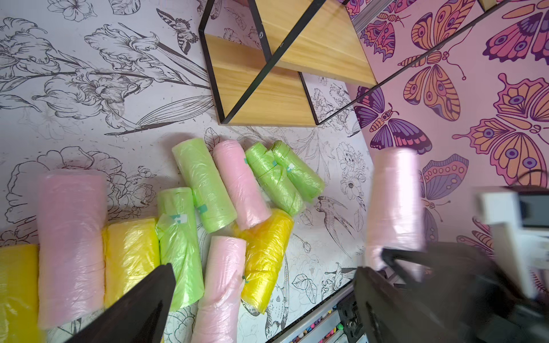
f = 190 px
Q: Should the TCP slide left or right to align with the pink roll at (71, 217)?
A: left
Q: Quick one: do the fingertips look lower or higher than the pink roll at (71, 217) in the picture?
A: lower
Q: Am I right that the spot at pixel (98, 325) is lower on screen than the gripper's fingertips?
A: yes
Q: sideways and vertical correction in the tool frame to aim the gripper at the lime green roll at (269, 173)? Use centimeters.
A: right 0.7, then down 7.8
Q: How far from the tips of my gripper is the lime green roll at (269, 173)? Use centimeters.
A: 25.9
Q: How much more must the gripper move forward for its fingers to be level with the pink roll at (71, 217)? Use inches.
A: 3.5
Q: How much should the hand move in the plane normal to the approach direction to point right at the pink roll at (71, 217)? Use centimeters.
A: left 19.6, then down 4.1
